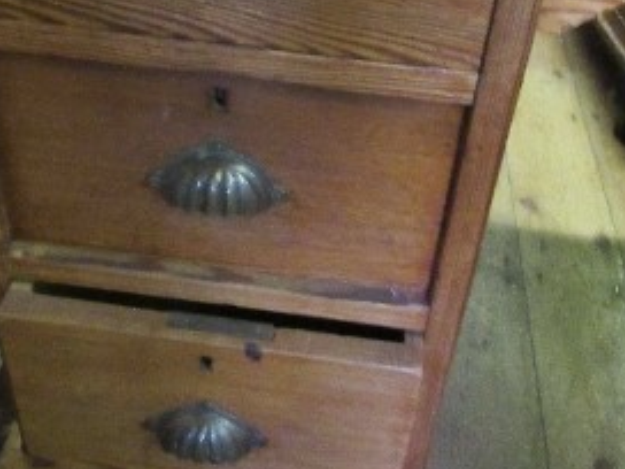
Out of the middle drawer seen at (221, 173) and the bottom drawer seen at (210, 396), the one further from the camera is the bottom drawer.
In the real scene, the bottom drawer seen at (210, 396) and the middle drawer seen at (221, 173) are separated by 22 centimeters, point to point.
